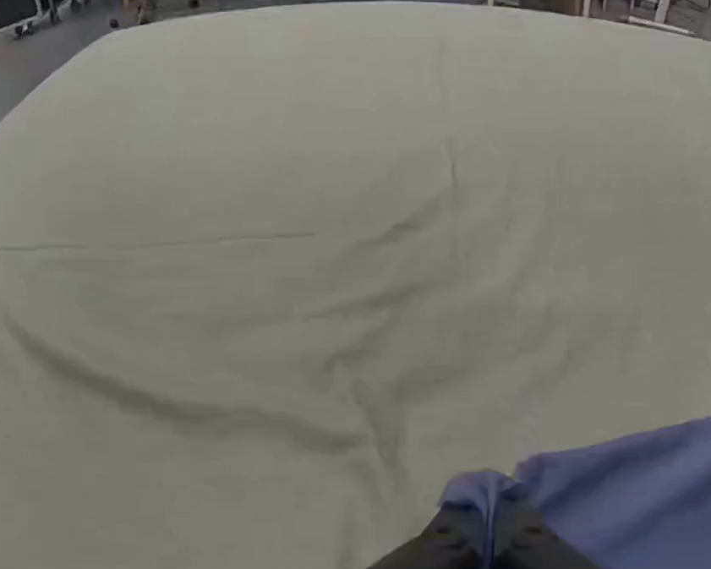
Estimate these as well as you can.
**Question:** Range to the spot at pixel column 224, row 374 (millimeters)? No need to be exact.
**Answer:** 357 mm

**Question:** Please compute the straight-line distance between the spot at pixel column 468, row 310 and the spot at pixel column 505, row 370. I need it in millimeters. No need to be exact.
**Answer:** 61 mm

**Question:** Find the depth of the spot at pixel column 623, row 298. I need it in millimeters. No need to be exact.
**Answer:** 357 mm

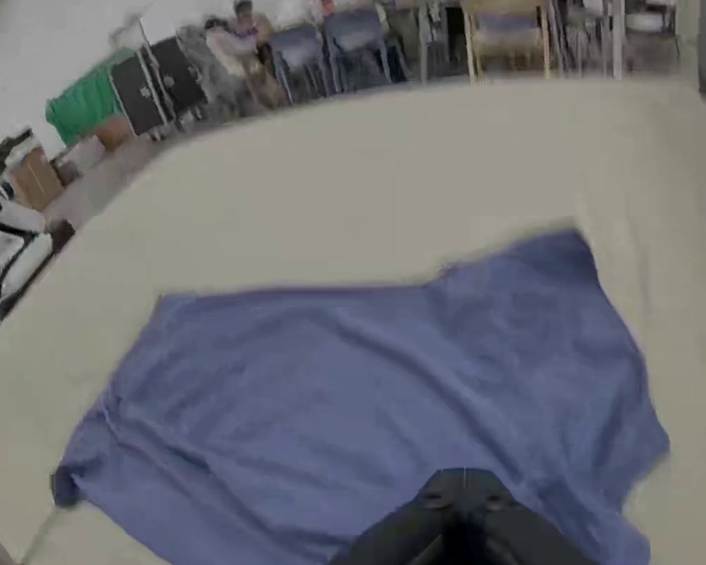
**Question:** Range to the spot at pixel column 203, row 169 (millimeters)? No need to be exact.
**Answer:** 1231 mm

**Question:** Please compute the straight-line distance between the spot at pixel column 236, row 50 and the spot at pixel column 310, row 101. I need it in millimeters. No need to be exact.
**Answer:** 946 mm

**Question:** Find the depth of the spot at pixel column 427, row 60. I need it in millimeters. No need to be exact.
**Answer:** 3569 mm

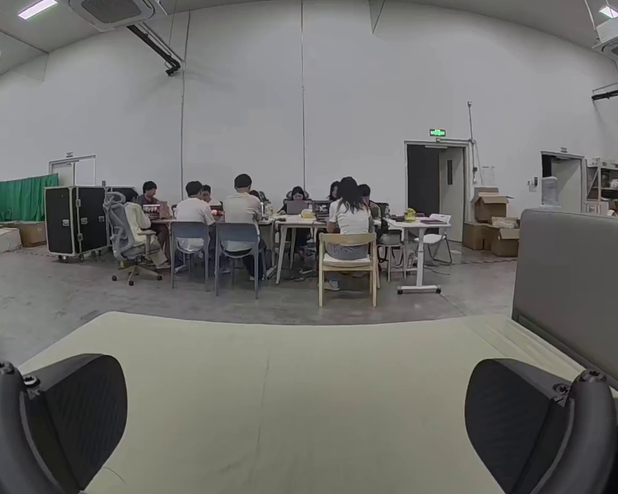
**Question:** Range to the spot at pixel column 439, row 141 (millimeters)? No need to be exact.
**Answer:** 5762 mm

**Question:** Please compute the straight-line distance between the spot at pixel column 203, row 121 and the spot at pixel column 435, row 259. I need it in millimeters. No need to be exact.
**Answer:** 5224 mm

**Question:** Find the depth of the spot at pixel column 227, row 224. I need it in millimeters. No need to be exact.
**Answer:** 3027 mm

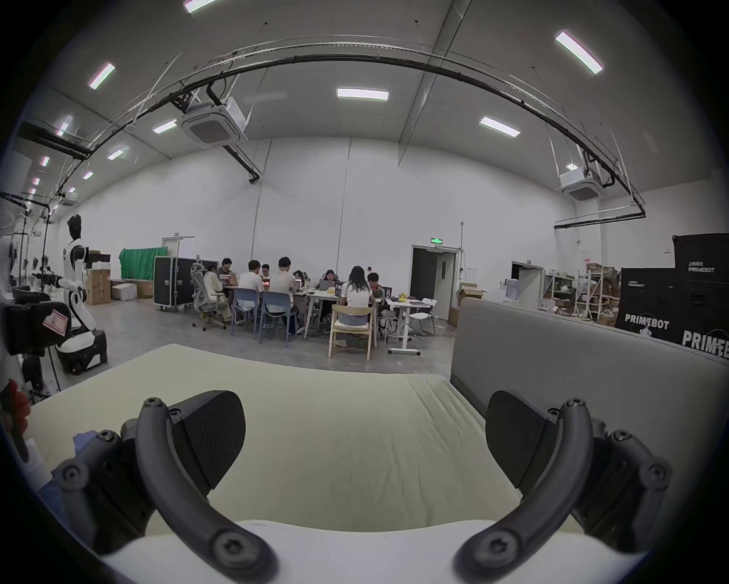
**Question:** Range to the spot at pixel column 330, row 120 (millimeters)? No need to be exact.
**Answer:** 4885 mm

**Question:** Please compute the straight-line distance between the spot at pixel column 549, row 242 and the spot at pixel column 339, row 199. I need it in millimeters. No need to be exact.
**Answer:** 8207 mm

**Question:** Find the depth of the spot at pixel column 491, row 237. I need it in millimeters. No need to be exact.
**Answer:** 6221 mm

